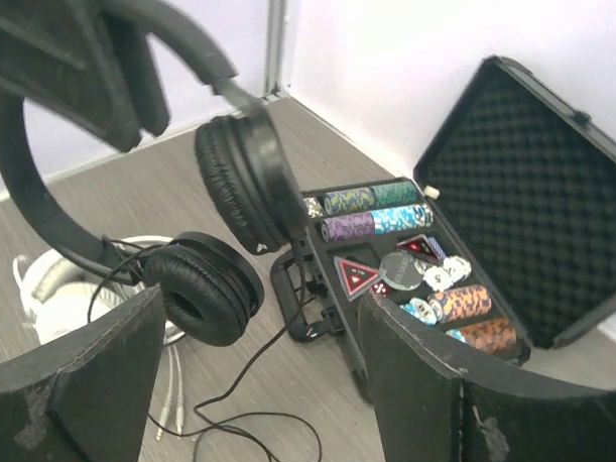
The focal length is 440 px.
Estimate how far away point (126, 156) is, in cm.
79.3
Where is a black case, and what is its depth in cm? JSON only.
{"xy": [572, 229], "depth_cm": 49.3}
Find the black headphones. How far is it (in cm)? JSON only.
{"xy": [207, 277], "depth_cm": 22.0}
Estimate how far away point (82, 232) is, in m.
0.27
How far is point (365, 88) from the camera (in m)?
0.80
